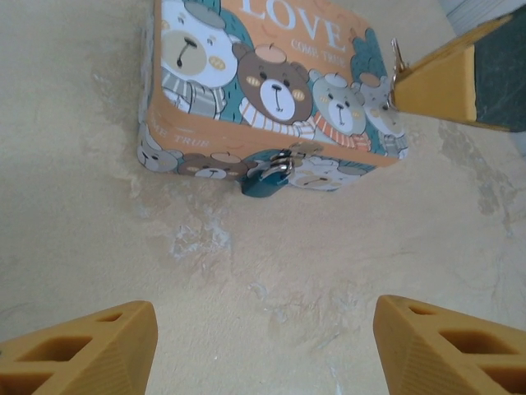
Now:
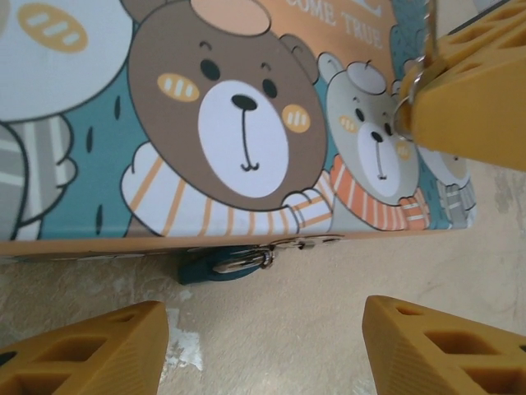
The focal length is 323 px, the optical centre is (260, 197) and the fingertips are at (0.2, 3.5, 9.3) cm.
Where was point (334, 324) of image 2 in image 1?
[319, 253]
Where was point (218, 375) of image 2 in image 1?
[241, 259]
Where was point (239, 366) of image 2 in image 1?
[253, 258]
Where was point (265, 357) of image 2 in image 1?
[270, 258]
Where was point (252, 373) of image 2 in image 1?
[261, 264]
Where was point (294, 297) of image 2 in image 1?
[292, 229]
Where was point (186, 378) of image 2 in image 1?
[223, 254]
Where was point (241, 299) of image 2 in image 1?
[256, 222]
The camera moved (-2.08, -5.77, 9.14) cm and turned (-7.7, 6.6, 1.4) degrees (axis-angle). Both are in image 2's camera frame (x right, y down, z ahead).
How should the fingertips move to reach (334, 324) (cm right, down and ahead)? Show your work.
Match in image 1: (319, 253)
Lens distortion: small
Corrected for the turn = (319, 253) rotated by (7.7, -6.6, -1.4) degrees = (281, 208)
Disparity in y = 208 − 324 = -116 px
Pixels from centre = 208 − 197 = 11 px
Depth = (focal length × move down − pixels from centre × move ahead) ÷ disparity = (323 × (-5.77) − 11 × 9.14) ÷ (-116) = (-1863.71 − 100.54) ÷ (-116) = -1964.25 ÷ (-116) = 16.9 cm
Right of the camera = (x − centre x) × depth ÷ focal length = (334 − 260) × 16.9 ÷ 323 = 3.9 cm
Down from the camera = (y − centre y) × depth ÷ focal length = (324 − 197) × 16.9 ÷ 323 = 6.6 cm
From the fingertips = (right, down, depth) − fingertips = (3.9, 6.6, 16.9) − (0.2, 3.5, 9.3) = (3.7, 3.1, 7.6) cm
Is that point where the fingertips would close? no
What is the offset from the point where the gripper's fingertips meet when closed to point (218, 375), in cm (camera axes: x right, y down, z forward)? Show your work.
Match in image 1: (241, 259)
Lens distortion: small
Corrected for the turn = (241, 259) rotated by (7.7, -6.6, -1.4) degrees = (205, 216)
Disparity in y = 216 − 375 = -159 px
Pixels from centre = 216 − 197 = 19 px
Depth = (focal length × move down − pixels from centre × move ahead) ÷ disparity = (323 × (-5.77) − 19 × 9.14) ÷ (-159) = (-1863.71 − 173.66) ÷ (-159) = -2037.37 ÷ (-159) = 12.8 cm
Right of the camera = (x − centre x) × depth ÷ focal length = (218 − 260) × 12.8 ÷ 323 = -1.7 cm
Down from the camera = (y − centre y) × depth ÷ focal length = (375 − 197) × 12.8 ÷ 323 = 7.1 cm
From the fingertips = (right, down, depth) − fingertips = (-1.7, 7.1, 12.8) − (0.2, 3.5, 9.3) = (-1.9, 3.6, 3.5) cm
Is that point where the fingertips would close? no
